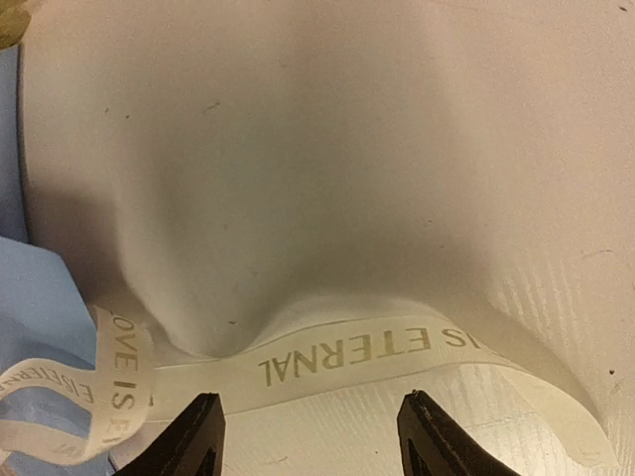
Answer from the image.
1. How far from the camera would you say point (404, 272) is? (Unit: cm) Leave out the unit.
10.3
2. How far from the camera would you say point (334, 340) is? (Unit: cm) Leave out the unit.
11.4
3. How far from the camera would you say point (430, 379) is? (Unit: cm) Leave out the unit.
10.9
